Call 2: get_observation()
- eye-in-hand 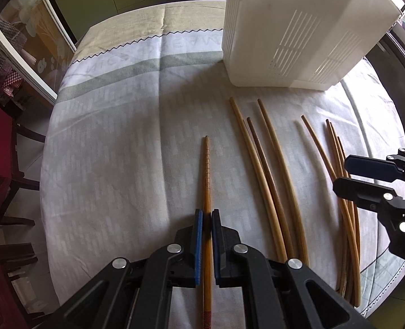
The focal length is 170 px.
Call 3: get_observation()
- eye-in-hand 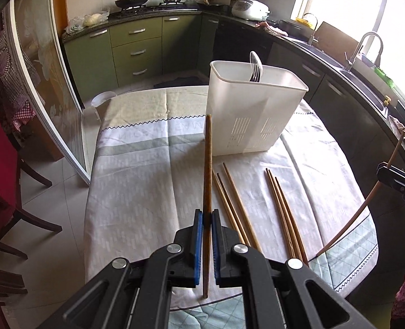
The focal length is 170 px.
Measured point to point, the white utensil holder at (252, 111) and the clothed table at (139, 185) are 21 centimeters apart.
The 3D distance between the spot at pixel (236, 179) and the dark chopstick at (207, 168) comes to 18 centimeters.
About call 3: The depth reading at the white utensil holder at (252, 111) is 23 centimeters.
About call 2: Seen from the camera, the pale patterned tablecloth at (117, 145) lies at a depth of 14 centimeters.
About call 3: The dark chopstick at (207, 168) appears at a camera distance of 12 centimeters.
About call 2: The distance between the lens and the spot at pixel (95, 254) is 12 centimeters.
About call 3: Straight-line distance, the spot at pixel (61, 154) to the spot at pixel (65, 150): 57 centimeters.
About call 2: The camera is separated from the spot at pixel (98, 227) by 12 centimeters.
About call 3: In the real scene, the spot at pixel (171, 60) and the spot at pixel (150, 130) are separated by 156 centimeters, point to point.
